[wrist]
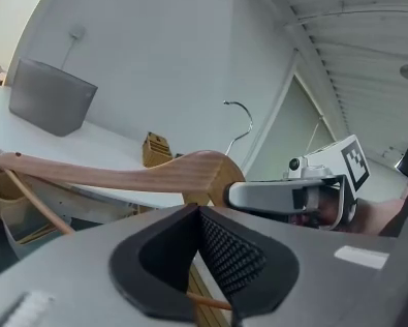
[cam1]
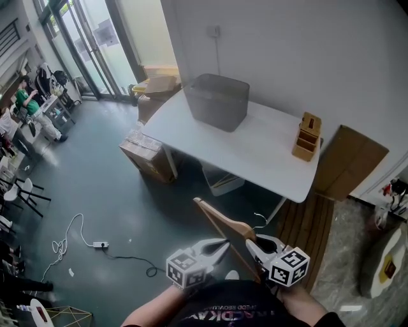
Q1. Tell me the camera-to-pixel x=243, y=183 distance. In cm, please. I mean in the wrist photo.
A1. roughly 15.0 cm

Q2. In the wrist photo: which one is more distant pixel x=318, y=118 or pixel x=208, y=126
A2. pixel x=318, y=118

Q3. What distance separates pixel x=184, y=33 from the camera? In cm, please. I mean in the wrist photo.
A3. roughly 92.7 cm

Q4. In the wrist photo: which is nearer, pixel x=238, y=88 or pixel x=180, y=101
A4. pixel x=180, y=101

